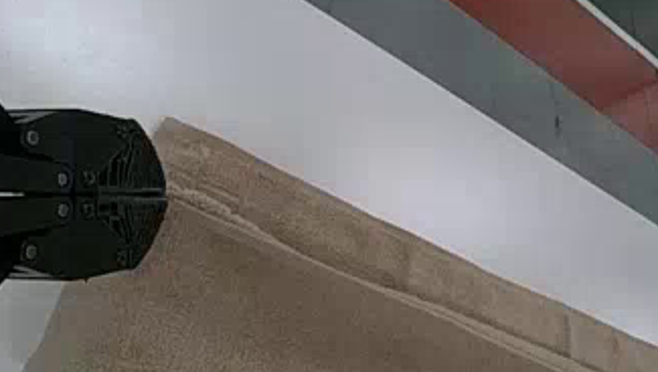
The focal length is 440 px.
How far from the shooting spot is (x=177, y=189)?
280 mm

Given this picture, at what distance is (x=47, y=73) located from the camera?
0.27 metres

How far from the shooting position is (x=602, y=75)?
2616 mm

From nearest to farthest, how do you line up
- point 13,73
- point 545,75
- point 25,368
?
point 25,368 → point 13,73 → point 545,75

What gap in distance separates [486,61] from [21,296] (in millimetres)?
2126

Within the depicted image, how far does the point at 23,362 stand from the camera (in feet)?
0.72

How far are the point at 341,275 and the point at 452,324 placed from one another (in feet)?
0.33

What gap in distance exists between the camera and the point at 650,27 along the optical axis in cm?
323.7

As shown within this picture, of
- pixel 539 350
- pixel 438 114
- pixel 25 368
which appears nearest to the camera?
pixel 25 368

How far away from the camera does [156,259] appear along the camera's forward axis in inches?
10.21

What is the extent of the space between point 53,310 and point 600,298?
1.658 ft

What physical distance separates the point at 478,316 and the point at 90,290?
0.30m

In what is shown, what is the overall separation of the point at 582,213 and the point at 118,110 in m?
0.49

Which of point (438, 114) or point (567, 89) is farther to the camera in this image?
point (567, 89)

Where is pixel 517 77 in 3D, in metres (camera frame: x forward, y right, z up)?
(2.140, 0.901, 0.519)

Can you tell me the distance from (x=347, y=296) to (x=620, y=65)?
3.18m

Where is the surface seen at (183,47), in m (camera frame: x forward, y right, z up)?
(0.329, -0.110, 0.105)

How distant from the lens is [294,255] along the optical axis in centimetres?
29.6

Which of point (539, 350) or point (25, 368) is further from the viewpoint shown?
point (539, 350)

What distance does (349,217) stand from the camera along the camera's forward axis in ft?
1.12

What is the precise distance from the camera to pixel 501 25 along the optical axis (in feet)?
7.33

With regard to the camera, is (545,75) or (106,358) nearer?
(106,358)

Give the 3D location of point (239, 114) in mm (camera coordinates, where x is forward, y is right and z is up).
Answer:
(333, -68, 55)
